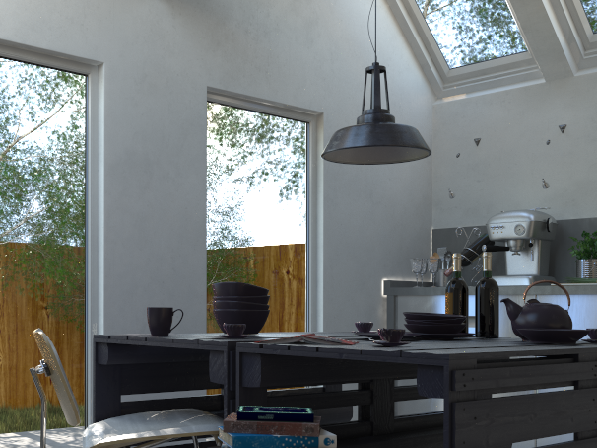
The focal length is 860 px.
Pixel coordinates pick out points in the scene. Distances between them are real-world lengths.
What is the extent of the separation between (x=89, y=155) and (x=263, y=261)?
135 cm

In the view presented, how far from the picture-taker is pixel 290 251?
5.38 metres

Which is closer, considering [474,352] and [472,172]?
[474,352]

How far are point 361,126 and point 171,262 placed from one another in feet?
5.08

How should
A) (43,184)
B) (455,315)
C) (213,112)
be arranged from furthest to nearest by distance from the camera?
(213,112)
(43,184)
(455,315)

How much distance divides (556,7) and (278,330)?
8.36ft

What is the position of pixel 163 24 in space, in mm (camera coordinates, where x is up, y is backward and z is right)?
(1056, -4641, -709)

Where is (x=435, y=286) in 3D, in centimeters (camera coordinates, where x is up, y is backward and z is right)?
(-43, -607, 92)

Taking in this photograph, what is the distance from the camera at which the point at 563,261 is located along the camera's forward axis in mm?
5717

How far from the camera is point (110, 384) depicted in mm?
3309

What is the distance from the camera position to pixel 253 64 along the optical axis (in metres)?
5.14

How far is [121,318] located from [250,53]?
1.78 metres

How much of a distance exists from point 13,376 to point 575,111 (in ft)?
12.6

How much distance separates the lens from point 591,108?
18.7ft

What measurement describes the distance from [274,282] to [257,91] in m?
1.13

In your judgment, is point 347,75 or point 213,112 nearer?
point 213,112

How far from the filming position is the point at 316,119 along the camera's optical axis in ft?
18.4

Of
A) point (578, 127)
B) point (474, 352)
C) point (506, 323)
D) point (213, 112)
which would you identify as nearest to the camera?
point (474, 352)

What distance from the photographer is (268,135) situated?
5299 mm

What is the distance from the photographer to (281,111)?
5.37m

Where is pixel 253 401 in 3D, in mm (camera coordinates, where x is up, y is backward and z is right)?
(-570, -2764, -147)

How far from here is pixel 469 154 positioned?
6.24 m

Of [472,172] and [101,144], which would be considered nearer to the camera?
[101,144]
